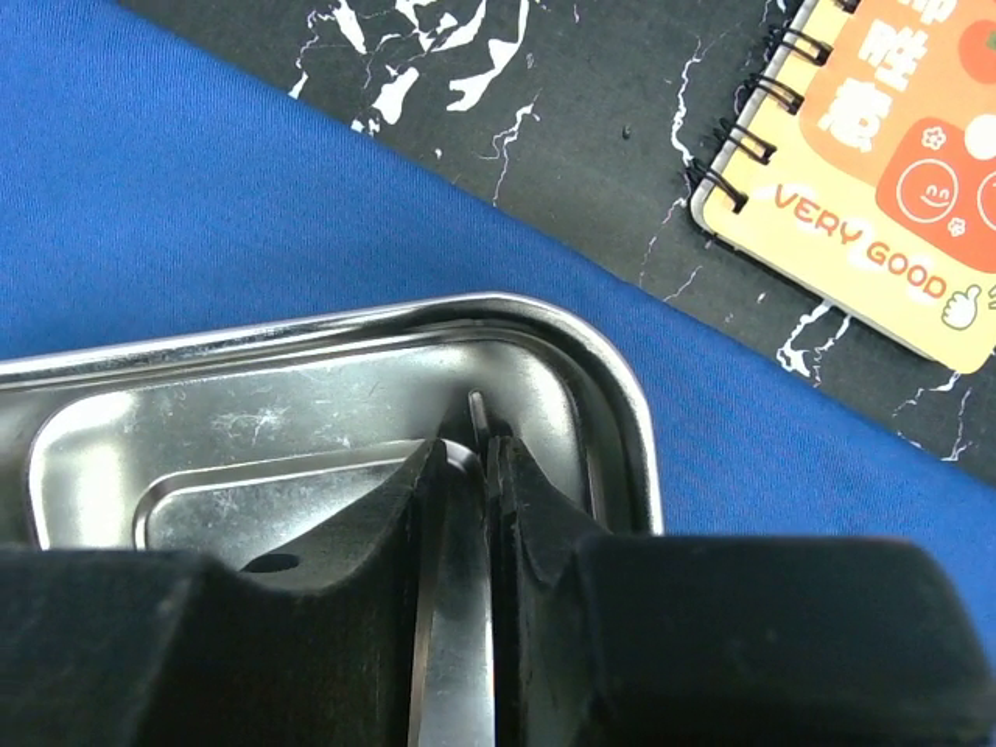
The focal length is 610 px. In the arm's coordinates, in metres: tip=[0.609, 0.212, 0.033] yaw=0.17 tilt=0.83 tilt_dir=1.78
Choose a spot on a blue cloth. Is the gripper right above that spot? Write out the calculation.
Blue cloth: pixel (178, 198)
Spot straight below the gripper: (466, 446)
Error right in the image ≈ -0.071 m
Error up in the image ≈ 0.061 m
Image right, in the arm's axes = (cos(yaw), sin(yaw)) = (cos(0.17), sin(0.17)) = (0.986, 0.169)
Image up, in the arm's axes = (-sin(yaw), cos(yaw)) = (-0.169, 0.986)
Move = error right × image right + error up × image up = -0.071 × (0.986, 0.169) + 0.061 × (-0.169, 0.986) = (-0.080, 0.048) m
Target = tip + move = (0.609, 0.212) + (-0.080, 0.048) = (0.529, 0.260) m
Distance to move = √((-0.080)² + 0.048²) = 0.093 m
Lined up (within 0.02 m)? 0.093 ≥ 0.02, so no
